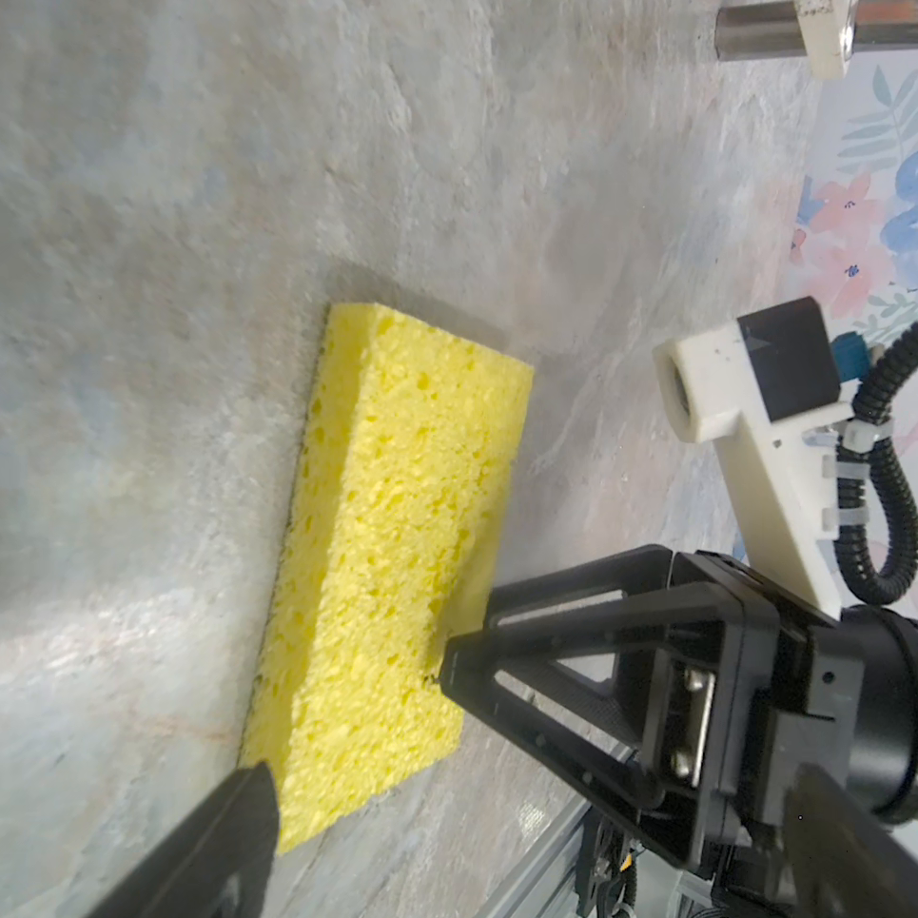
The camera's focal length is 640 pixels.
how far the yellow sponge @ (419,400) from gripper fingers
about 9.3 cm
